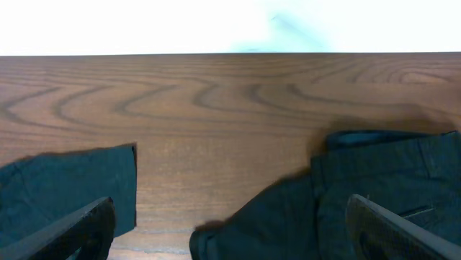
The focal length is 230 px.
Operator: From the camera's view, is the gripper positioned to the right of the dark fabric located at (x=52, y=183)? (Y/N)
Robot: Y
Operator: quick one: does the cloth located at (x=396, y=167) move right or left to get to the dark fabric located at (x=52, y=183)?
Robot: Left
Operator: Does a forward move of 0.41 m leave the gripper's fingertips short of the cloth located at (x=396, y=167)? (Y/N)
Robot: N
